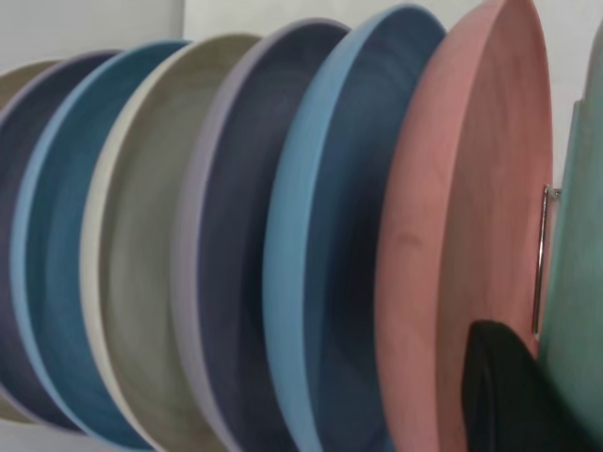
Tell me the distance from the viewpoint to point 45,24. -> 31.0 cm
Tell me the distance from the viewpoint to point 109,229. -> 19.7 cm
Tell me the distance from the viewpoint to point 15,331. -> 23.4 cm
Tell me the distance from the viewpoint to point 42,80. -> 24.9 cm
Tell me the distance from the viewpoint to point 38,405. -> 24.3 cm
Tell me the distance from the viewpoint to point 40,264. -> 20.8 cm
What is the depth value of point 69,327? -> 21.7 cm
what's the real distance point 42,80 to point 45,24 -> 8.1 cm
